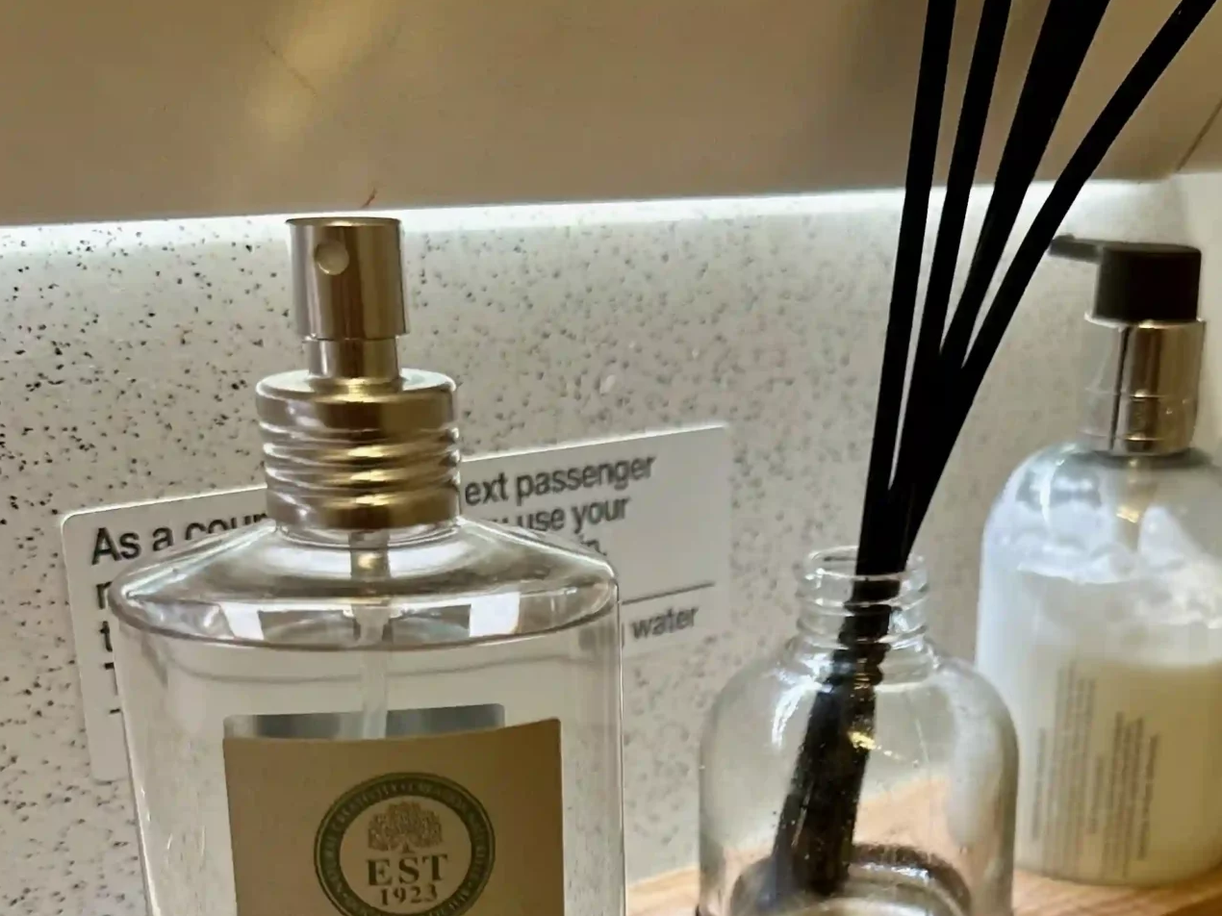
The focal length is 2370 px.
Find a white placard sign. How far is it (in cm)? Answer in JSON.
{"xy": [512, 487], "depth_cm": 49.7}
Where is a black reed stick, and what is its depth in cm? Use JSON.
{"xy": [859, 657], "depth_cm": 46.7}
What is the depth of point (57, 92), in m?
0.38
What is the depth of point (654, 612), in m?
0.54
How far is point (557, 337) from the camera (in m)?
0.50
